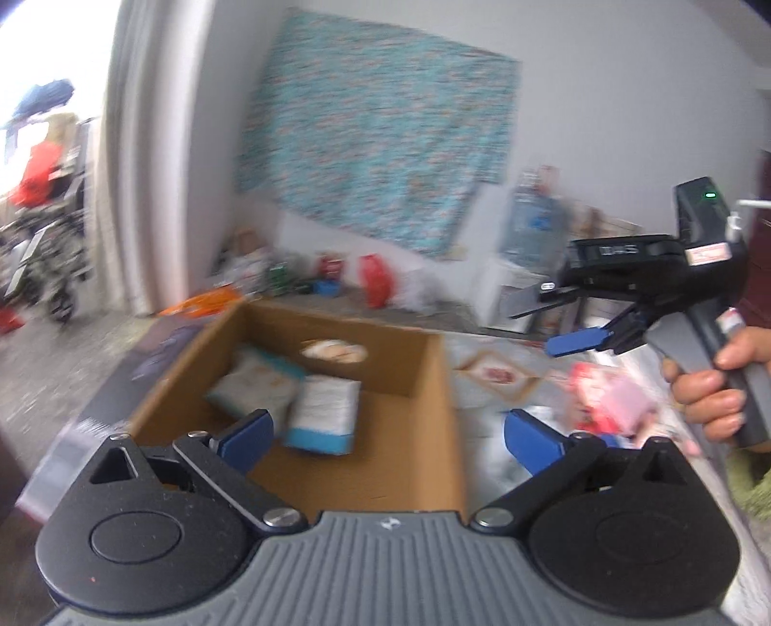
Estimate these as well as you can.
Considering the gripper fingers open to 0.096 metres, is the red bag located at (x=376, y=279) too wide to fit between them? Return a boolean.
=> True
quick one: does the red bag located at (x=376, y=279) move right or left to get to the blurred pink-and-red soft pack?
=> right
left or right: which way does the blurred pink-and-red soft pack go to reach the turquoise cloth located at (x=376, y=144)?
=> left
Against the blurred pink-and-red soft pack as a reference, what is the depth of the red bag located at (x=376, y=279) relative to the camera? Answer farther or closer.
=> farther
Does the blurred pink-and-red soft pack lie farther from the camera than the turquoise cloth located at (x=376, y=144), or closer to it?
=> closer
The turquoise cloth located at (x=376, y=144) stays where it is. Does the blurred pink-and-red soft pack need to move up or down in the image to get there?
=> up
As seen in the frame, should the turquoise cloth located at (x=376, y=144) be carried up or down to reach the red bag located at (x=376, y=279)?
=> down
